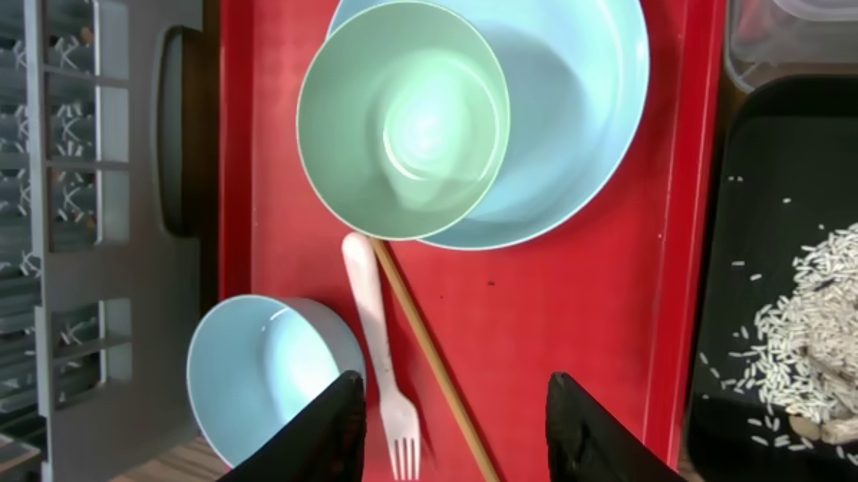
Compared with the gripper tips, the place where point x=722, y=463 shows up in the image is lower.
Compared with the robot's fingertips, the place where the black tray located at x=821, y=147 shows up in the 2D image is higher.
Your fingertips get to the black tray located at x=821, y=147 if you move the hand 6.8 inches to the right, 0.5 inches up and 5.7 inches forward.
